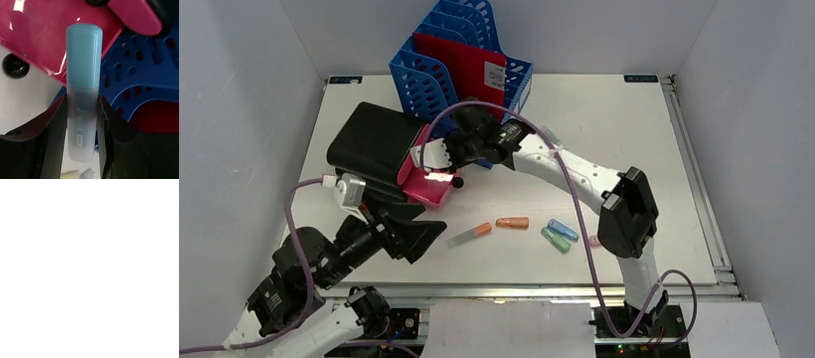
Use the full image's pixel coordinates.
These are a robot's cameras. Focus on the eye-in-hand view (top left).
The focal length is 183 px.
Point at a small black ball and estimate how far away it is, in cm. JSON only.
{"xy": [16, 66], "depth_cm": 19.9}
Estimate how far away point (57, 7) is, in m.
0.234
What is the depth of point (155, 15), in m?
0.173
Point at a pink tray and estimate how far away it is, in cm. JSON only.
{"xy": [25, 15], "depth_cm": 22.3}
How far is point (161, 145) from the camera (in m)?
0.032
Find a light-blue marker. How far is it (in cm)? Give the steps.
Location: (84, 70)
Opposite edges: (67, 92), (98, 92)
Size in pixels = 98 - 67 = 31 px
True size ≈ 2.3 cm
Depth = focal length · true size / size in pixels = 183 · 2.3 / 31 = 13.6 cm
